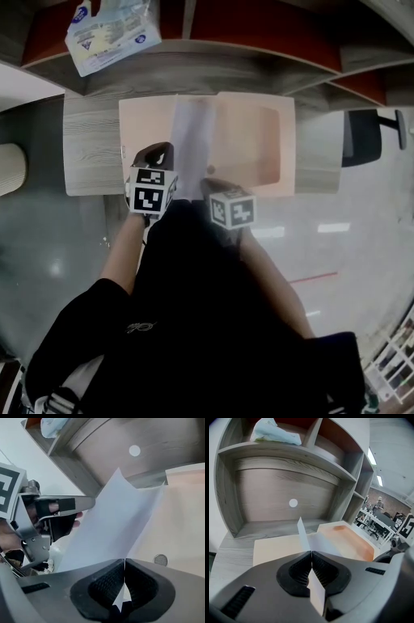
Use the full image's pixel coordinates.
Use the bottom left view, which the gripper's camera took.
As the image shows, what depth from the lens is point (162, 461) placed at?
9.84 inches

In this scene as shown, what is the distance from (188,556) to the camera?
96 mm

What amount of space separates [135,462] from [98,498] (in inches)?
11.50

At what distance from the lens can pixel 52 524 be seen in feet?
0.556

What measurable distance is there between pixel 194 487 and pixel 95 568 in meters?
0.295

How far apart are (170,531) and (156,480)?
0.213 m

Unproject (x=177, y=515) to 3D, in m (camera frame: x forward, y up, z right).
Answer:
(0.146, 0.011, 0.168)

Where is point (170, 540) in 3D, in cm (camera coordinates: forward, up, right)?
(13.3, -4.4, 13.4)

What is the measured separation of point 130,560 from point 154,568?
0.102 ft

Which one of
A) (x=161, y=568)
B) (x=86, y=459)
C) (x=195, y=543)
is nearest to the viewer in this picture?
(x=161, y=568)

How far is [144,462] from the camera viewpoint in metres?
0.298

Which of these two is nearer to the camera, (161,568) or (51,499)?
(161,568)

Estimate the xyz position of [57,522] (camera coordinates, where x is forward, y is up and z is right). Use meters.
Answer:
(0.174, -0.004, -0.093)

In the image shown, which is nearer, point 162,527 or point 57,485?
point 162,527

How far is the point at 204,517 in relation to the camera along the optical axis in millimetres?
97

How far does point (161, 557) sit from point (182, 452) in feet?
1.254

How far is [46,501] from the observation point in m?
0.125

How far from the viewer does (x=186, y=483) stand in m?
0.159

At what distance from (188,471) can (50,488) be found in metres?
1.171

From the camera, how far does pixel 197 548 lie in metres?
0.089

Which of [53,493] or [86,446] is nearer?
[86,446]

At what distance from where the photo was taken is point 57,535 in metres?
0.184

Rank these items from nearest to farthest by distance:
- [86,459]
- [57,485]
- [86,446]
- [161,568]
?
[161,568], [86,446], [86,459], [57,485]
